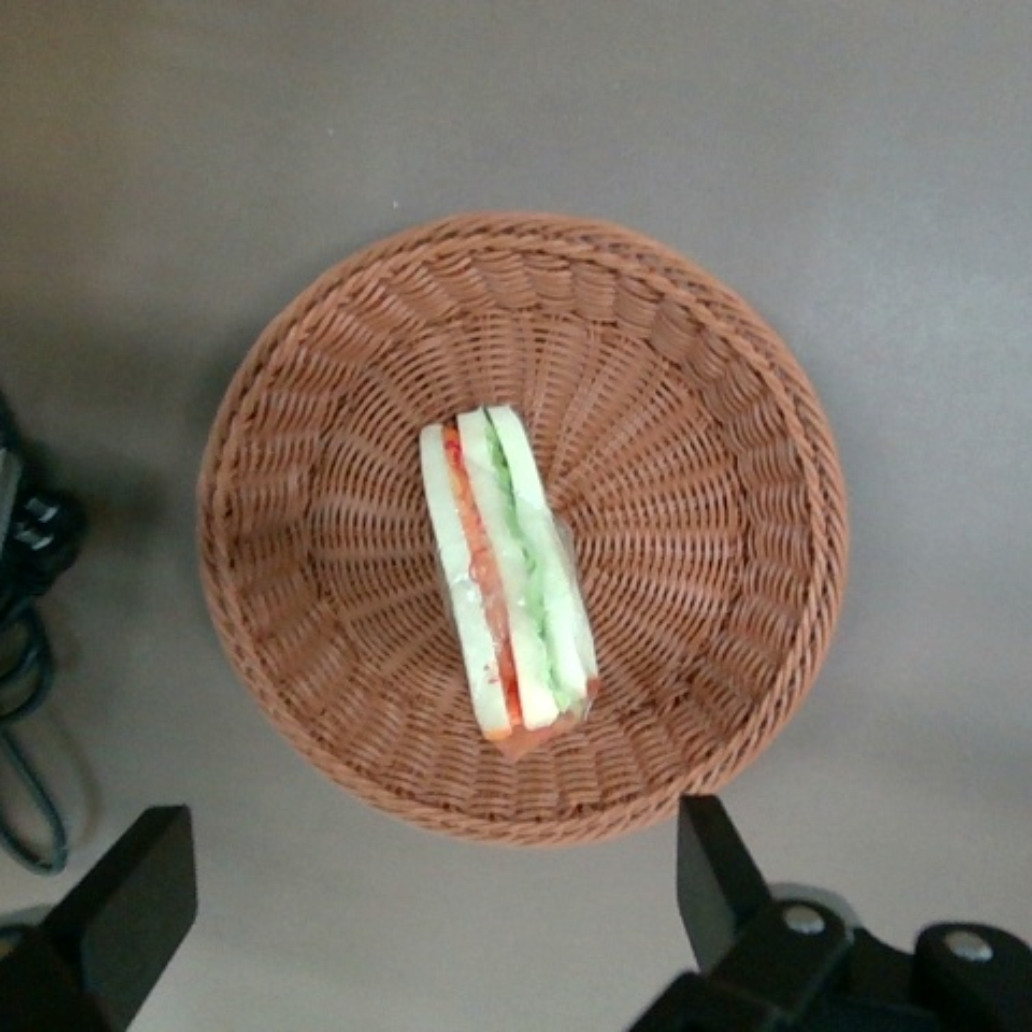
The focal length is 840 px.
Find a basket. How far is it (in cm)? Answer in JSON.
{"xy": [295, 538], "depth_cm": 41.5}
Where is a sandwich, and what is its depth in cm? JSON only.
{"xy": [506, 579], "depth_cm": 33.4}
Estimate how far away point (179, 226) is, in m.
0.402
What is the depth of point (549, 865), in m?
0.473
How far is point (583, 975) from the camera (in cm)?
48.9
